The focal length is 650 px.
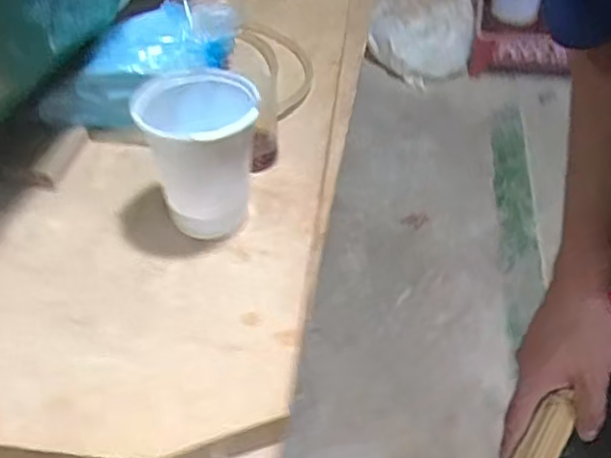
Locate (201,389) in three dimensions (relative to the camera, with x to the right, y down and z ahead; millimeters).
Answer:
(-84, 131, 525)

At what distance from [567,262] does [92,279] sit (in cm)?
42.3

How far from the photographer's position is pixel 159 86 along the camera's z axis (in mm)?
624

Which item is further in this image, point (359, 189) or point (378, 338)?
point (359, 189)

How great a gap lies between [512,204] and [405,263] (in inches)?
15.04

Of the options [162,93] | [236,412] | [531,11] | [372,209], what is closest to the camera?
[236,412]

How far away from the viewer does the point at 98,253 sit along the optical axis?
637 mm

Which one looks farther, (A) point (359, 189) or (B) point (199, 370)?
(A) point (359, 189)

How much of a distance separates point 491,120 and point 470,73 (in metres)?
0.25

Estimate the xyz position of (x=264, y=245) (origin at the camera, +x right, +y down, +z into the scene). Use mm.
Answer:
(-41, 17, 649)

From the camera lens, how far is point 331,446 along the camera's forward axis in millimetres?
1279

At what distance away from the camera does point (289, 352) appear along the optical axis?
55.3 cm

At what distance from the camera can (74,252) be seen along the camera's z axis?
0.63 metres

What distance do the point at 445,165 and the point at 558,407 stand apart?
1.40m

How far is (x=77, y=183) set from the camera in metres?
0.70

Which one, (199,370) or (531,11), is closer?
(199,370)

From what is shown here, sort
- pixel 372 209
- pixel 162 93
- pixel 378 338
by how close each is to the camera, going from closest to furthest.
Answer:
pixel 162 93, pixel 378 338, pixel 372 209

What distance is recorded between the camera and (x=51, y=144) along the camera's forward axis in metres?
0.74

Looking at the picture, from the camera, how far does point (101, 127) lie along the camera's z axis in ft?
2.57

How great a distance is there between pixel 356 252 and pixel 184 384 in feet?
3.88

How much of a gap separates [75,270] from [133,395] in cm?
16.3

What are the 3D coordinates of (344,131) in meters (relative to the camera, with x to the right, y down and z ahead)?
(0.051, -0.127, 0.851)

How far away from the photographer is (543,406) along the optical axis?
22.15 inches
